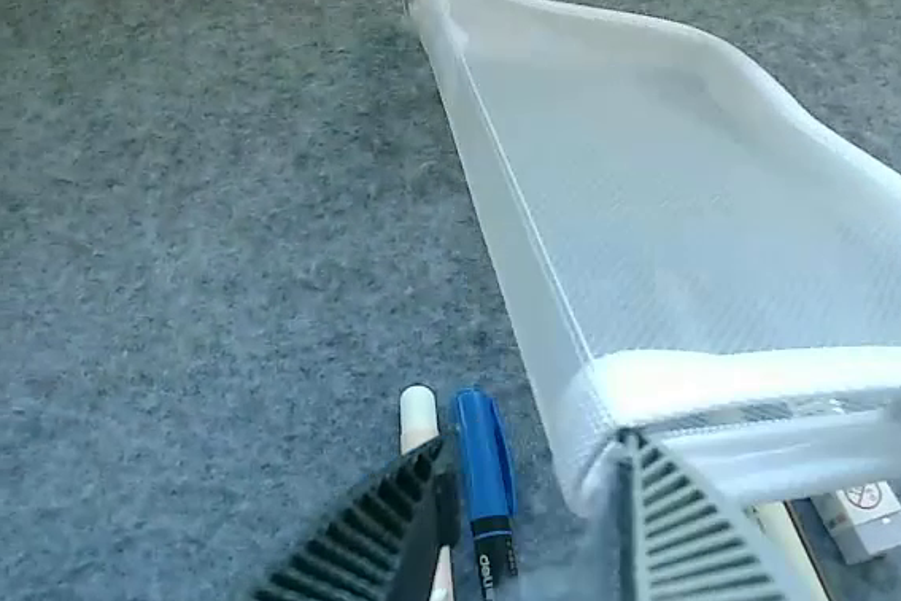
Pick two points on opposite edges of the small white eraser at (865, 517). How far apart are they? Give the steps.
Actual span ≈ 2.1 cm
Opposite edges: (832, 534), (898, 501)
Span in the image = sqrt((898 - 832)^2 + (534 - 501)^2) = 74 px
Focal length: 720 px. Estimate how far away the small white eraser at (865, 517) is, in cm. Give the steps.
Distance = focal length * actual span / span in the image = 720 * 2.1 / 74 = 20.4 cm
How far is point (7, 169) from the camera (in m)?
0.28
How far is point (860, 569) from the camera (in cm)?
21.6
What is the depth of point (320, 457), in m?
0.23
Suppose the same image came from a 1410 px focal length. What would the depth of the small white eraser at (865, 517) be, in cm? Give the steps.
Distance = focal length * actual span / span in the image = 1410 * 2.1 / 74 = 40.0 cm
